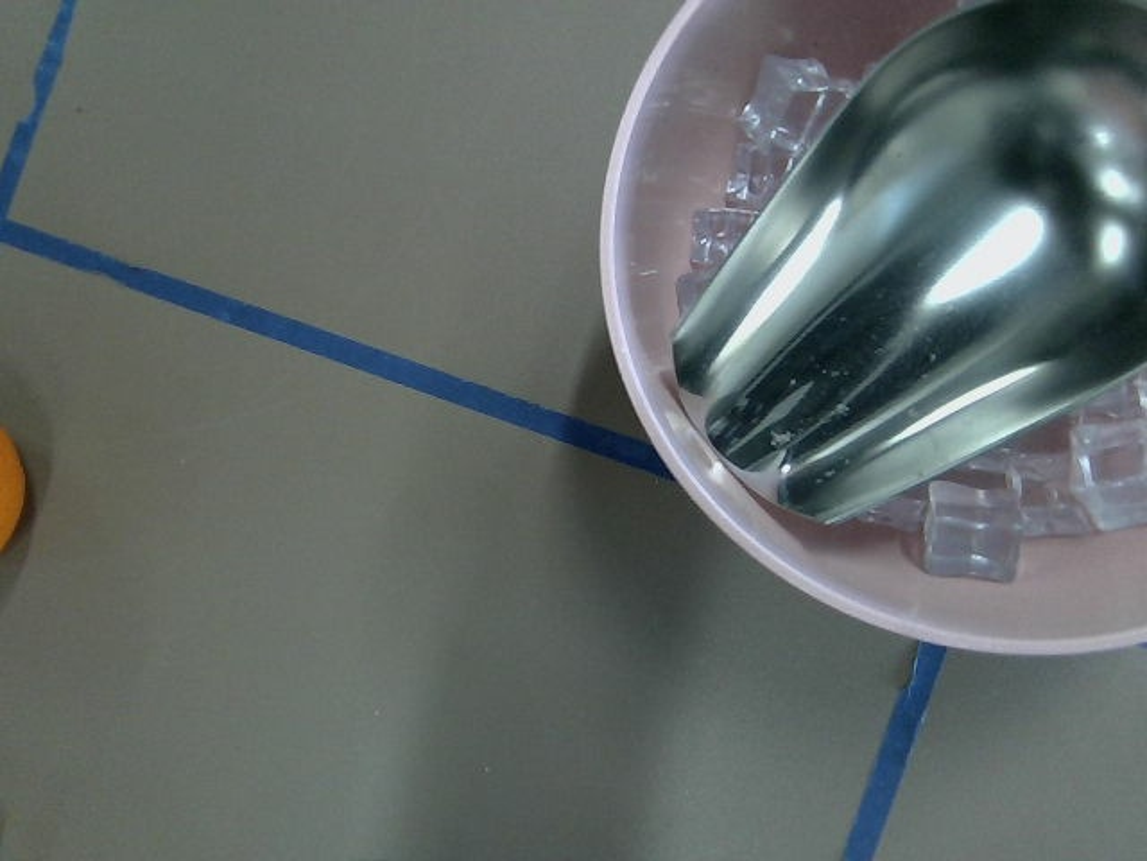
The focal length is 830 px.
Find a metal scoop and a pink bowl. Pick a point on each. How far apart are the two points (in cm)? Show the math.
Metal scoop: at (934, 291), depth ≈ 21.8 cm
Pink bowl: at (1078, 596), depth ≈ 21.9 cm
Offset across the image ≈ 8.9 cm
Depth offset = 21.9 - 21.8 = 0.1 cm
Distance = sqrt(offset across the image^2 + depth offset^2) = sqrt(8.9^2 + 0.1^2) = 8.9 cm
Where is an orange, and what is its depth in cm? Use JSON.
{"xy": [9, 461], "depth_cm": 32.1}
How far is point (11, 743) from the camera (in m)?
0.333
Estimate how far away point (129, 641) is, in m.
0.328
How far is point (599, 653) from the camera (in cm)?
30.4
